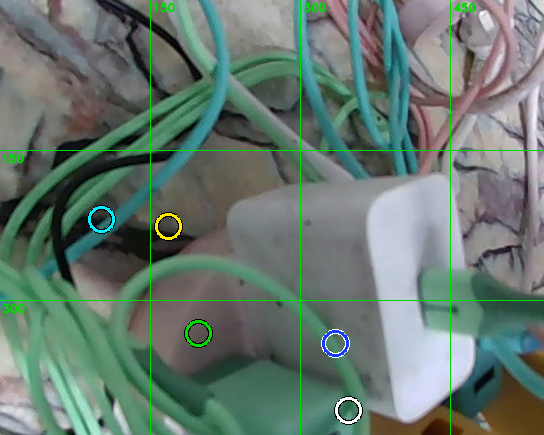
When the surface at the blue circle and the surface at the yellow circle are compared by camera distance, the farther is the surface at the yellow circle.
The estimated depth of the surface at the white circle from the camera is 11.6 centimetres.
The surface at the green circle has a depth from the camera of 14.3 centimetres.
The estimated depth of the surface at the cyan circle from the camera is 16.0 centimetres.
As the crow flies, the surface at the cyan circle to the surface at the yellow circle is 2.3 centimetres.
